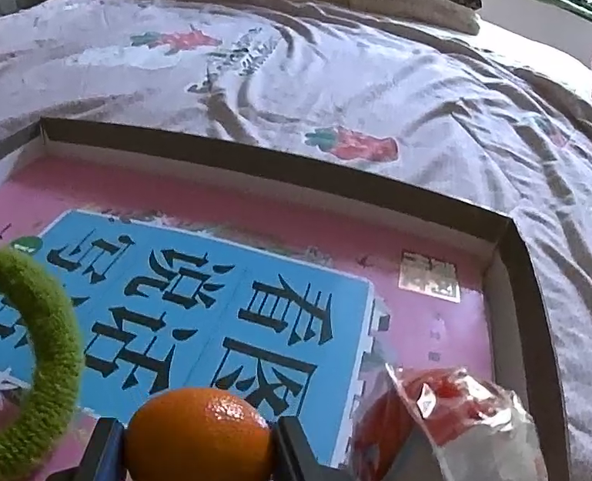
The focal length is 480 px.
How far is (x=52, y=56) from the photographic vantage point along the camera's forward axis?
460 mm

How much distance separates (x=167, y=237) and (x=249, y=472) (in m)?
0.15

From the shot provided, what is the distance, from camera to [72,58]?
17.93 inches

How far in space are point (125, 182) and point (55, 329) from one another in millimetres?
156

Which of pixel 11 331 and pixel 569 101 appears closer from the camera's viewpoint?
pixel 11 331

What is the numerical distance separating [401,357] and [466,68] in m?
0.54

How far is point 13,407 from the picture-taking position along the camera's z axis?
13.4 centimetres

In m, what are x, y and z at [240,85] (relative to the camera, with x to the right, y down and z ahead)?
(-0.046, -0.145, 0.422)

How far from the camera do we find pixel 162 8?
2.224ft

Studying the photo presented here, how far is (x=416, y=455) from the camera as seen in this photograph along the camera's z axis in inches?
3.93

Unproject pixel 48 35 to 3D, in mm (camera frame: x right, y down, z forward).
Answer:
(-316, -293, 537)

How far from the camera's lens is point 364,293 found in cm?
21.7

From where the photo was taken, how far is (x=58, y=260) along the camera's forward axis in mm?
205

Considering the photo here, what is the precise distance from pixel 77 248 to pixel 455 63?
575 mm

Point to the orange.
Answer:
(199, 448)

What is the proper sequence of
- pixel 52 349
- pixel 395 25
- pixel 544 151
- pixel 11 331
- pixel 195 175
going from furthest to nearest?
1. pixel 395 25
2. pixel 544 151
3. pixel 195 175
4. pixel 11 331
5. pixel 52 349

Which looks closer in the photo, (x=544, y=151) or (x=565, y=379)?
(x=565, y=379)

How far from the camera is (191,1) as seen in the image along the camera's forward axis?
0.73m
